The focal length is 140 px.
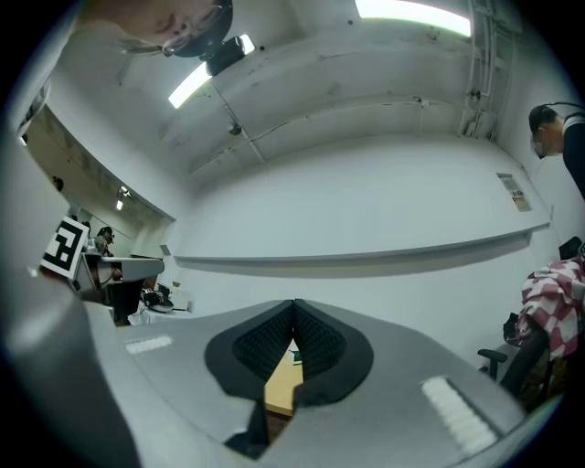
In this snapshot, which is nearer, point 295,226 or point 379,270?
point 379,270

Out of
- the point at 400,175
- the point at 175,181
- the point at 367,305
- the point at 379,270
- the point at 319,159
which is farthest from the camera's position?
the point at 175,181

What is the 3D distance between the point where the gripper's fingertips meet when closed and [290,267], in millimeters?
1150

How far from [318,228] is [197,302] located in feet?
5.585

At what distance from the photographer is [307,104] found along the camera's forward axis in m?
1.414

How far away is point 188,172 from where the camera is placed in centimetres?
233.1

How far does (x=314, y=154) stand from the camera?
1674 millimetres

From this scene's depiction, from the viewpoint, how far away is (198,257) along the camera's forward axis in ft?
5.194

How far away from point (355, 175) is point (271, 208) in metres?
0.923

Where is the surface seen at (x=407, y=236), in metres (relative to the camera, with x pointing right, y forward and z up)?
(0.823, 0.828, -0.035)

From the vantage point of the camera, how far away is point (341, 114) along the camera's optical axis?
1.338 metres

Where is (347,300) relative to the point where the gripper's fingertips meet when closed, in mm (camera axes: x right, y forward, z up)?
(418, 826, -464)

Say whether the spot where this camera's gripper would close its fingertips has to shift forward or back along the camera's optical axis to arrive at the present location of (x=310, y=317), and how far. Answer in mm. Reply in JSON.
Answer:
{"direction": "back", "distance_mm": 21}

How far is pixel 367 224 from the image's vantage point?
38.93 inches

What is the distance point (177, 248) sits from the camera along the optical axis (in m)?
1.908

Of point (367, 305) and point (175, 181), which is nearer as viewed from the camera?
point (367, 305)

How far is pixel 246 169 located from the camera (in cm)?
216.9

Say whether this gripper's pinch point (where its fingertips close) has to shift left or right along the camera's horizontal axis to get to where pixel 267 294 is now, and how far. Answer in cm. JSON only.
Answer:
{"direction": "left", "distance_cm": 22.6}

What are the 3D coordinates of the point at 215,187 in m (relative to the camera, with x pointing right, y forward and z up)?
(-1.454, 2.320, 0.818)

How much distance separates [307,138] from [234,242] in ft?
5.424

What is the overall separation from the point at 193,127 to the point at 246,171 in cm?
124.0

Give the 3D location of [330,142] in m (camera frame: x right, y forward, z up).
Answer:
(0.517, 1.681, 1.238)

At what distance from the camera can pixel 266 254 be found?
1.198 meters

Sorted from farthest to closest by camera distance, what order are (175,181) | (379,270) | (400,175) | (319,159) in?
(175,181)
(319,159)
(400,175)
(379,270)

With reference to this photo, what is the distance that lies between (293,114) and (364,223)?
1715 millimetres

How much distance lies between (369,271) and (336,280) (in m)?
0.268

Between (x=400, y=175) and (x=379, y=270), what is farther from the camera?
(x=400, y=175)
